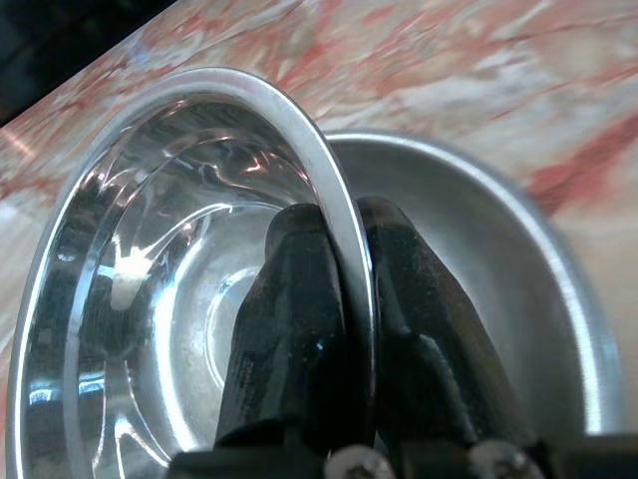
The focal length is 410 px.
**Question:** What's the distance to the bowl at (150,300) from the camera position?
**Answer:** 6.1 in

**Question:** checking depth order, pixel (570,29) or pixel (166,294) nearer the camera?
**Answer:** Pixel (166,294)

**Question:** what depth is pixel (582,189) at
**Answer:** 5.2 in

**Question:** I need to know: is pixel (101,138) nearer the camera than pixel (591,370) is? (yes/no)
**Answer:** No

